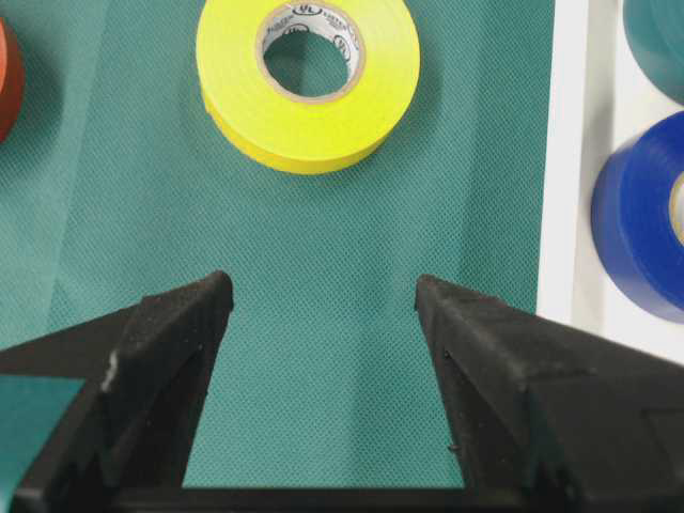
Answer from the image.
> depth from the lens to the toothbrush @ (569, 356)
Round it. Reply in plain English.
I can't spot any toothbrush.
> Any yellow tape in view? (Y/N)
Y
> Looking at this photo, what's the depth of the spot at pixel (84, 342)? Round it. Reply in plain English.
Estimated at 10 centimeters.
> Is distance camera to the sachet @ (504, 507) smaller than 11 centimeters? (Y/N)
I can't spot any sachet.
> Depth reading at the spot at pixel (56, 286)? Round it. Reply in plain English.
The spot at pixel (56, 286) sits about 22 centimeters away.
